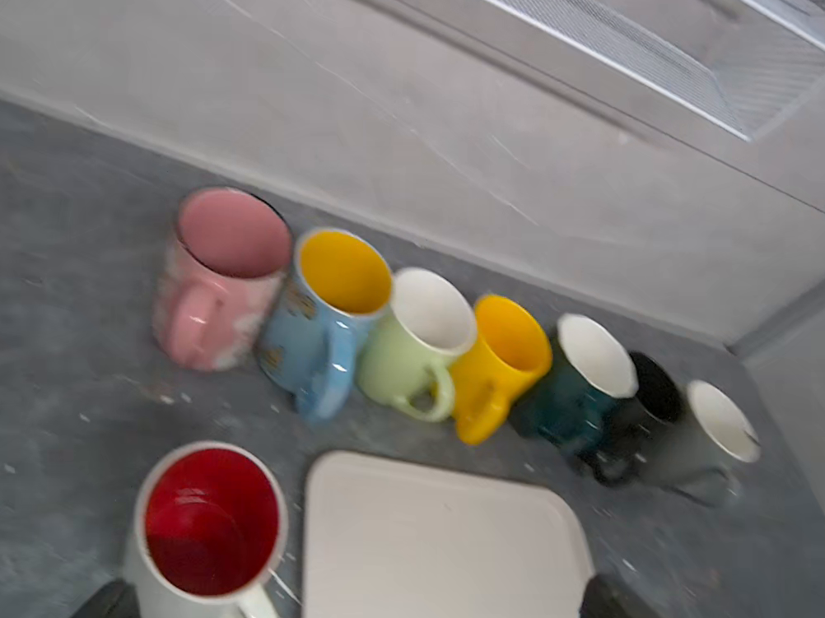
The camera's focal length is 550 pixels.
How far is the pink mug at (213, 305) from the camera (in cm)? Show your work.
Real span: about 13.6 cm
Opposite edges: (196, 369), (246, 192)
Span in the image = sqrt((246 - 196)^2 + (369 - 192)^2) = 184 px
Depth = focal length * real span / span in the image = 550 * 13.6 / 184 = 40.7 cm
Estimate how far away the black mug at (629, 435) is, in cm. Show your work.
Real span: about 13.2 cm
Opposite edges: (604, 484), (664, 369)
Span in the image = sqrt((664 - 604)^2 + (484 - 369)^2) = 130 px
Depth = focal length * real span / span in the image = 550 * 13.2 / 130 = 55.8 cm
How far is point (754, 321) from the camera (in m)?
0.902
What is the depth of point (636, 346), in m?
0.754
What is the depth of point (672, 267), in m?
0.802
